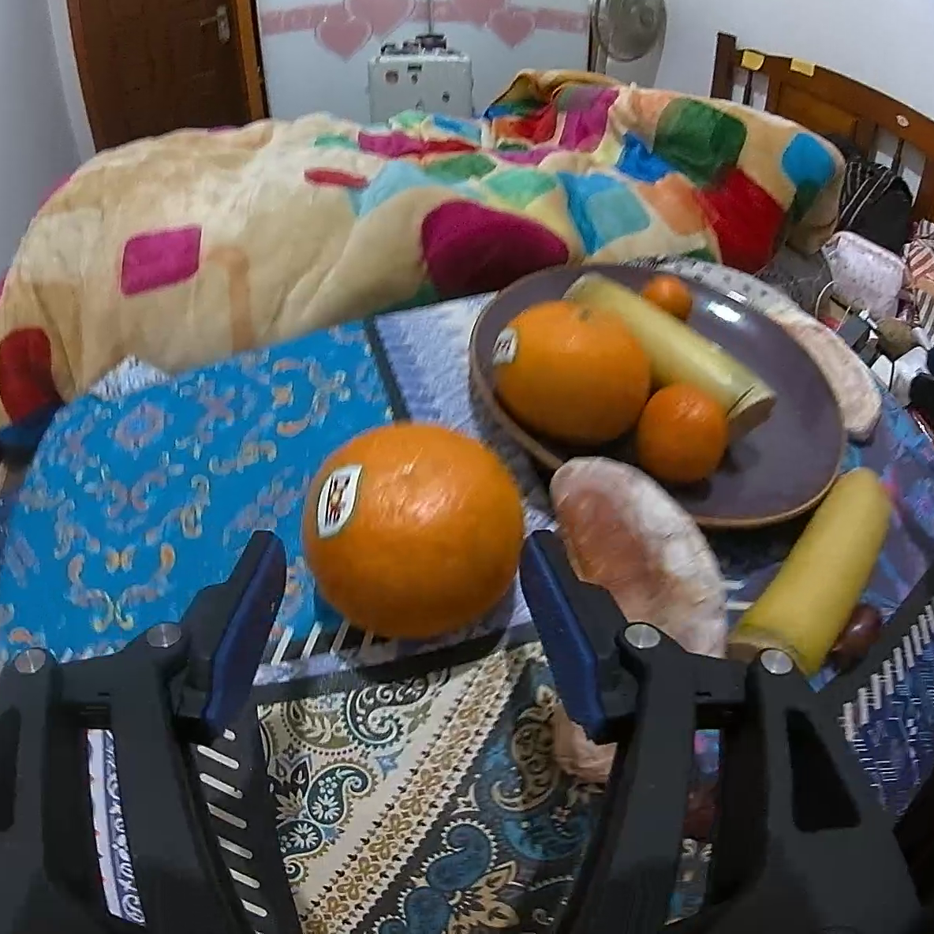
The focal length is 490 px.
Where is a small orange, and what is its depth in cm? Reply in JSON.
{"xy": [681, 433], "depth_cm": 15.1}
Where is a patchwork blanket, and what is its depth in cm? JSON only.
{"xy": [186, 248], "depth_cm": 43.1}
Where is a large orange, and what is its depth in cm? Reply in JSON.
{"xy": [413, 529], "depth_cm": 11.9}
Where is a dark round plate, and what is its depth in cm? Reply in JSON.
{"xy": [778, 468], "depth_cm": 16.3}
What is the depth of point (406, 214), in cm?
41.3
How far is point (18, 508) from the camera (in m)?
0.193
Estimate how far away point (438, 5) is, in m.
1.412
